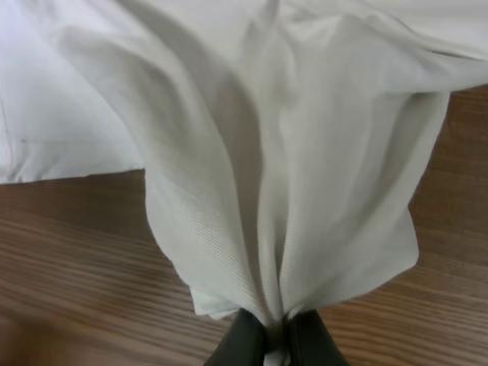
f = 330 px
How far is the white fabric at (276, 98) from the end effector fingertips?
20 centimeters
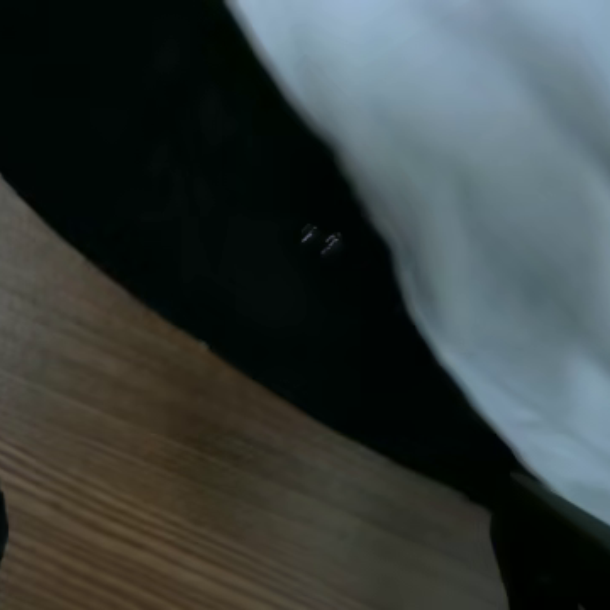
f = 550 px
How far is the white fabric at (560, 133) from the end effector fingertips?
14 centimeters
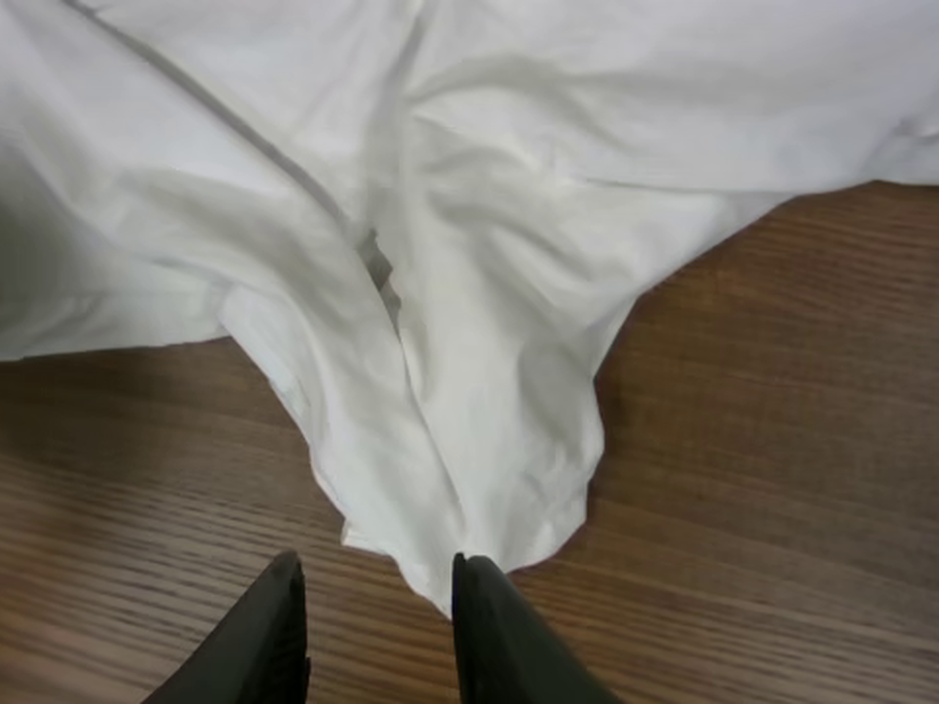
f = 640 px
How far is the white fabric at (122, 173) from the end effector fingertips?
27 centimeters
